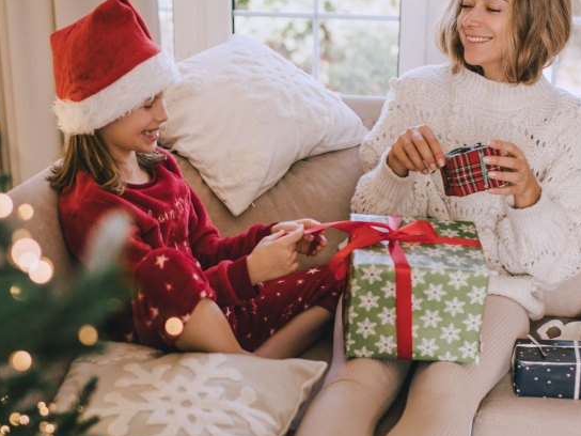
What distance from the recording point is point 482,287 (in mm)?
1573

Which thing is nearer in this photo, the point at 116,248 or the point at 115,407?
the point at 116,248

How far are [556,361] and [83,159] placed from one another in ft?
3.38

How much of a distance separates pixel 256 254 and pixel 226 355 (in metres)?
0.27

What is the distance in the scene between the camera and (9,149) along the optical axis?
2796 mm

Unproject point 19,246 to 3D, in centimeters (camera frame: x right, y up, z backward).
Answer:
(-26, -3, -80)

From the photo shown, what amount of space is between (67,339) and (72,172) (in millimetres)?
1015

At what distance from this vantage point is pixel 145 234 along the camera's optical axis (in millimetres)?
1635

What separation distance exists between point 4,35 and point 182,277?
1.50 meters

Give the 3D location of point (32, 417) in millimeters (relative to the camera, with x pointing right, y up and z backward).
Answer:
(-289, -223, -929)

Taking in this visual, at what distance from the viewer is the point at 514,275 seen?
197 centimetres

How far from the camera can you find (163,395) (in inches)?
53.1

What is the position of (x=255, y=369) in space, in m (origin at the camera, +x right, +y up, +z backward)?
(-0.06, -0.26, -1.45)

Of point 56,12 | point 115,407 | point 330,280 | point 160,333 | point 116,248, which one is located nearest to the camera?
point 116,248

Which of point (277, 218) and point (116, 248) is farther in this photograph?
point (277, 218)

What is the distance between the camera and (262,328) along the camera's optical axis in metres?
1.89

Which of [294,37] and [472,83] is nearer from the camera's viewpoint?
[472,83]

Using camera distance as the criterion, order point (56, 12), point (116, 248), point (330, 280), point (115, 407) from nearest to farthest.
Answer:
point (116, 248) < point (115, 407) < point (330, 280) < point (56, 12)

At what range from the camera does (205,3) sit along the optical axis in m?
2.93

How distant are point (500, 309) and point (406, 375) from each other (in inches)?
10.8

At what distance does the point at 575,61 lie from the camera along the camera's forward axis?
276 cm

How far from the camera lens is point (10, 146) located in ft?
9.17

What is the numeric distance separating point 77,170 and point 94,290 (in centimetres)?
102
